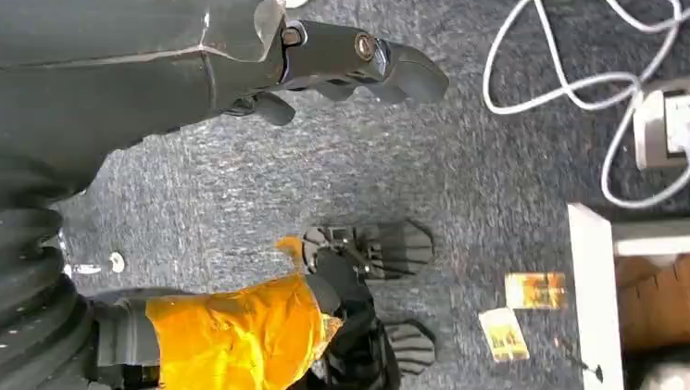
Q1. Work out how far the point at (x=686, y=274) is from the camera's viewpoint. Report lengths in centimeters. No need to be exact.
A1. 53 cm

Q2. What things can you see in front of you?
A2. I can see a dark robotic hand and arm, black feet, an orange wrapping, a white cable, two small yellowish packets or cards and a white-edged box-like object on a grey carpet.

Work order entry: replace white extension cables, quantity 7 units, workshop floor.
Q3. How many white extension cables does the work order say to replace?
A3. 7 units

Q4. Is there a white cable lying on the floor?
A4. Yes, a white cable is lying on the floor.

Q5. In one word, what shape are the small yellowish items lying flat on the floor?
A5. Rectangular

